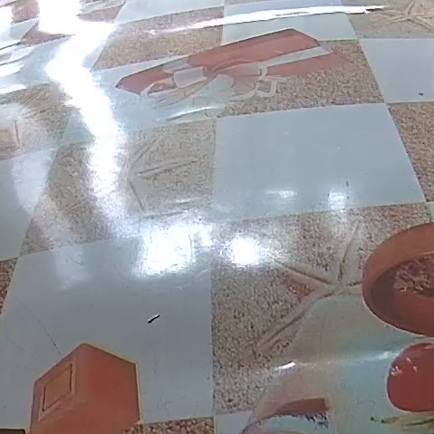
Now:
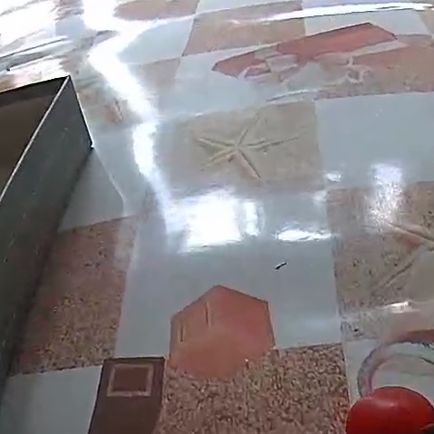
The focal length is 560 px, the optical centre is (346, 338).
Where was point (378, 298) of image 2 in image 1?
[259, 359]
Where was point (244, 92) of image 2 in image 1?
[144, 112]
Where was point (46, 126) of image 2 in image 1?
out of view
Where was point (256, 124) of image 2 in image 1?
[151, 148]
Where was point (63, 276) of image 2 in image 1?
out of view
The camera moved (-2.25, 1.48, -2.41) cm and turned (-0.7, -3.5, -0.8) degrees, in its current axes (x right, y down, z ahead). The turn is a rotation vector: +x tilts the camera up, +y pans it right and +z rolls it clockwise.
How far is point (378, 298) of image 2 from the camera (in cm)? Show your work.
In image 1: (259, 359)
Lens distortion: small
With the camera's turn undone = (259, 359) rotated by (0.7, 3.5, 0.8) degrees = (294, 351)
Parallax in x = 294 - 378 = -84 px
Pixels from centre = 294 - 346 = -52 px
Depth = (focal length * move right - pixels from centre * move ahead) / parallax = (560 * (-2.25) - (-52) * (-2.41)) / (-84) = (-1260 - 125.32) / (-84) = -1385.32 / (-84) = 16.5 cm
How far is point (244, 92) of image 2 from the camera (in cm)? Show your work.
In image 1: (144, 112)
Lens distortion: too large to triangulate
Estimated depth ~ 23.3 cm
